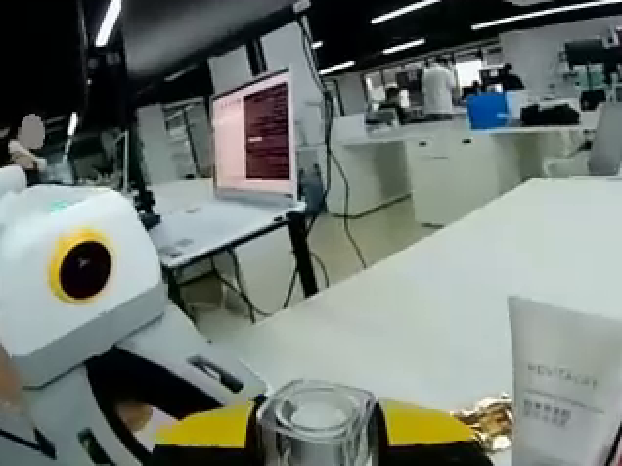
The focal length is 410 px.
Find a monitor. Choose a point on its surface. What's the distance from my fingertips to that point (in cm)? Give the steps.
Where the fingertips would meet: pixel (352, 391), depth ~ 12.8 cm
Monitor: pixel (253, 118), depth ~ 77.9 cm
Forward = object depth - fingertip depth = 77.9 - 12.8 = 65.1 cm
Right of the fingertips ~ -13.8 cm
Down from the fingertips ~ -25.7 cm
Total distance = sqrt(forward**2 + right**2 + down**2) = sqrt(65.1**2 + (-13.8)**2 + (-25.7)**2) = 71.3 cm
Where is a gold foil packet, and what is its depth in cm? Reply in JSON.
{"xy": [488, 418], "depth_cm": 31.1}
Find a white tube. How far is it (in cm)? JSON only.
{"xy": [574, 359], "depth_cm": 12.7}
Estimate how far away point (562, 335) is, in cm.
13.1
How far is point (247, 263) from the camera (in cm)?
220.7
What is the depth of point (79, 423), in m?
0.118
